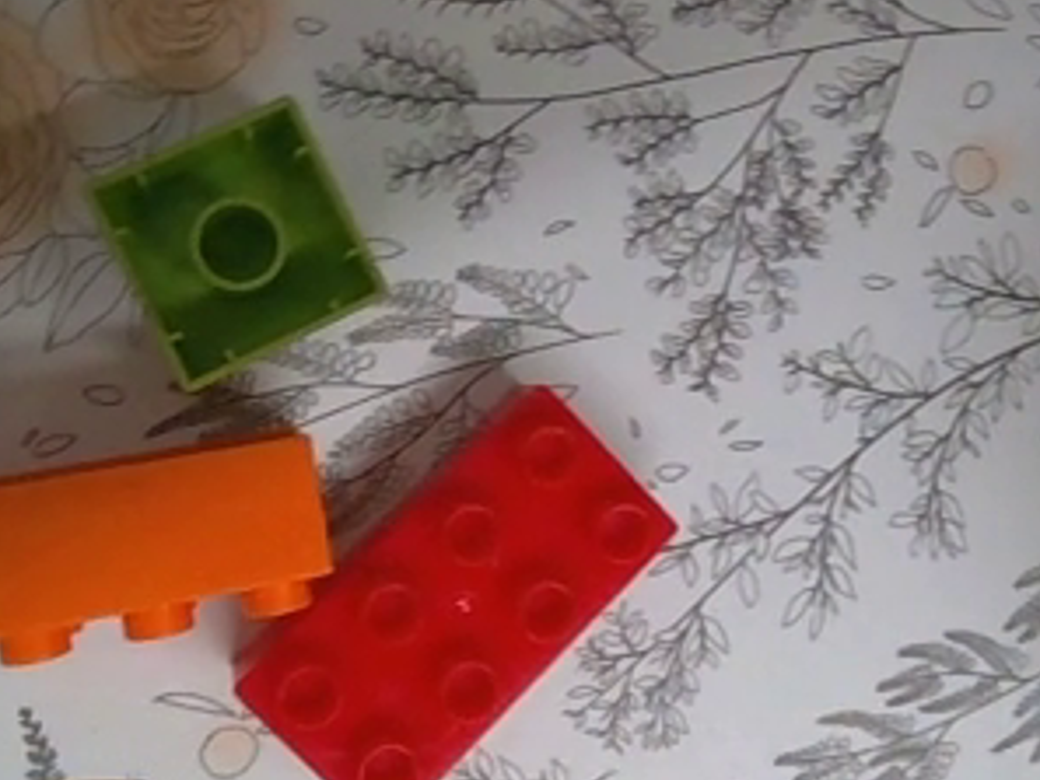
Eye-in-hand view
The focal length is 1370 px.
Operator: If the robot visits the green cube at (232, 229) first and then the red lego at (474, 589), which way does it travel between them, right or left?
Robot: right
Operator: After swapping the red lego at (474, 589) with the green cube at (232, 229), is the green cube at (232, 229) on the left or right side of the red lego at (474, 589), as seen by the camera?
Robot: right
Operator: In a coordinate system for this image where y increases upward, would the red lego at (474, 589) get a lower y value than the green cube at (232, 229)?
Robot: yes
